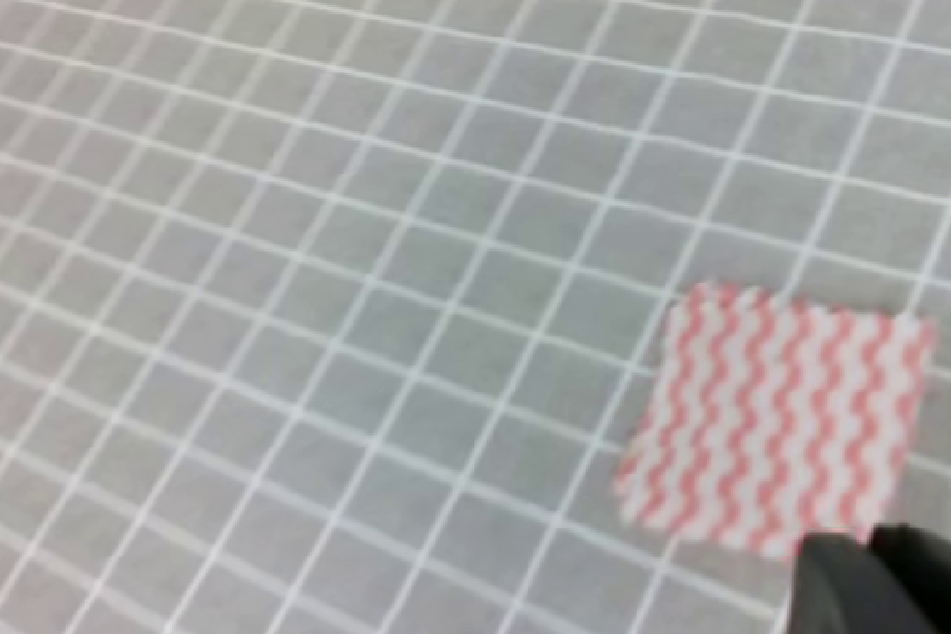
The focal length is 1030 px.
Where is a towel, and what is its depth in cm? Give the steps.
Pixel: (776, 421)
Opposite edges: (651, 397), (908, 450)
Apparent size = sqrt((908 - 651)^2 + (450 - 397)^2) = 262 px
True size ≈ 9.9 cm
Distance from the camera = focal length * true size / apparent size = 1030 * 9.9 / 262 = 38.9 cm
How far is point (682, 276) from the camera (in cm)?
45.5
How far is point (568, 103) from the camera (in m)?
0.52
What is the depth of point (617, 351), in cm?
45.0
